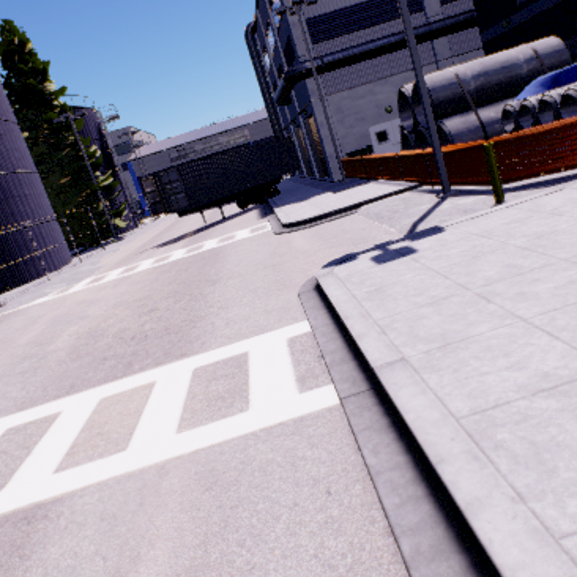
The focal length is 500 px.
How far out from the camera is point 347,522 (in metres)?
3.57

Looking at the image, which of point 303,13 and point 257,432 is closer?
point 257,432

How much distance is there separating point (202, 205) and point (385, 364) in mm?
24668

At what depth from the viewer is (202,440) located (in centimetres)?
530

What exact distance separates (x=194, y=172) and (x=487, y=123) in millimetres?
15704

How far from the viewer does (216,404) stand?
237 inches

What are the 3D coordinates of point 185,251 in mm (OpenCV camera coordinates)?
(-4326, -1615, 21243)

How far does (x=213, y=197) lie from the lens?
93.5 ft

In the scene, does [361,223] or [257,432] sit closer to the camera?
[257,432]

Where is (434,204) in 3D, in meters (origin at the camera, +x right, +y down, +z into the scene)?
(3.96, -2.32, 13.52)

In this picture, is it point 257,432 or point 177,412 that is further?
point 177,412

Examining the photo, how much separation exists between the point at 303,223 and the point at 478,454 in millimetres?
14469

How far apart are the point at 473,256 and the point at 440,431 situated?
4457 millimetres

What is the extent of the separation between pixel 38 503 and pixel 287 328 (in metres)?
3.96

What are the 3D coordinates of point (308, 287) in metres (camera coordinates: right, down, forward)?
(0.38, -0.04, 9.47)

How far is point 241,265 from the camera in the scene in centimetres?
1412

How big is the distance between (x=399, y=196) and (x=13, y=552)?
14874 mm

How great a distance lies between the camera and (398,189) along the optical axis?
17.3 metres

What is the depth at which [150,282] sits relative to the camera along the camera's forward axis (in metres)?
16.1

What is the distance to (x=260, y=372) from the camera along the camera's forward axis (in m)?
6.51

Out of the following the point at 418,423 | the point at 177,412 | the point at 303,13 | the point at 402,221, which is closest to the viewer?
the point at 418,423

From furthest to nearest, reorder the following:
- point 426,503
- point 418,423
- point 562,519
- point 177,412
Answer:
point 177,412, point 418,423, point 426,503, point 562,519

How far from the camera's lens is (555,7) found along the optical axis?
67.8ft
